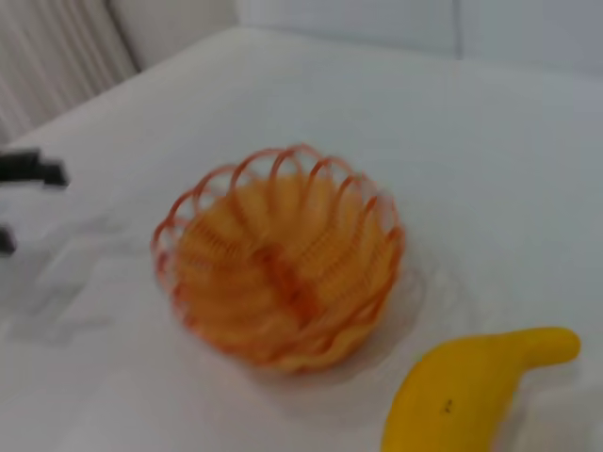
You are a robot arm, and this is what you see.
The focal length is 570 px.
From where the picture was taken, the spot at pixel <481, 52> is about 0.522 metres away.
The z-distance from the camera to the spot at pixel <501, 245> is 0.331 metres.
When the spot at pixel <489, 171> and the spot at pixel <264, 392> are compared by camera distance, the farther is the spot at pixel <489, 171>.
Behind the spot at pixel <316, 374>, at a greater camera distance, sits the spot at pixel <180, 55>, by 0.524 metres.
The z-distance from the camera to the spot at pixel <88, 104> is 0.759 metres.
